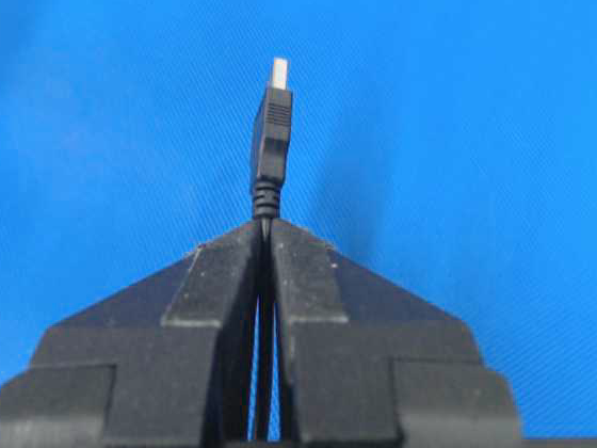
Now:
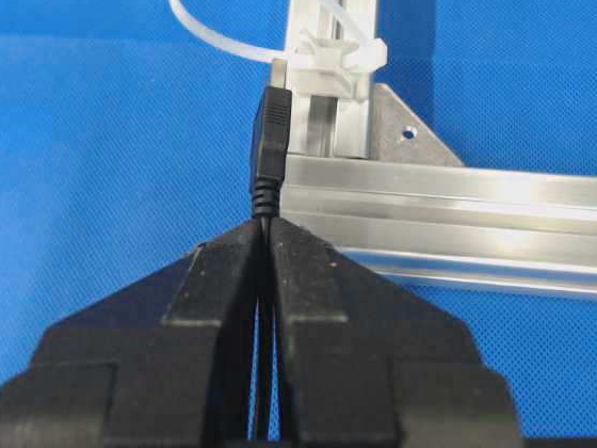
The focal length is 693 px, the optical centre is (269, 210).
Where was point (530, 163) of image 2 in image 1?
out of view
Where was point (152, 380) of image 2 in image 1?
on the gripper
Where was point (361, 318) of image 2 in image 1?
on the gripper
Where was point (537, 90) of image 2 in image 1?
out of view
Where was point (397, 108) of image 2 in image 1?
out of view
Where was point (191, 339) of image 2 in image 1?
on the gripper
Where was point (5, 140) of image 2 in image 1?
out of view
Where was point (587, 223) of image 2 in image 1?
out of view
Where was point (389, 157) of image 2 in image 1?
out of view
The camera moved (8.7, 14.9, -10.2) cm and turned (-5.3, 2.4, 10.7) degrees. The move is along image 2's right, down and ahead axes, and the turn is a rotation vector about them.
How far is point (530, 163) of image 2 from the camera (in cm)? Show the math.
In image 1: out of view, so can't triangulate
Depth ≈ 23.3 cm
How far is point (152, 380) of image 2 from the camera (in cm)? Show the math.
In image 1: it moves with the camera, so can't triangulate
Depth ≈ 7.1 cm
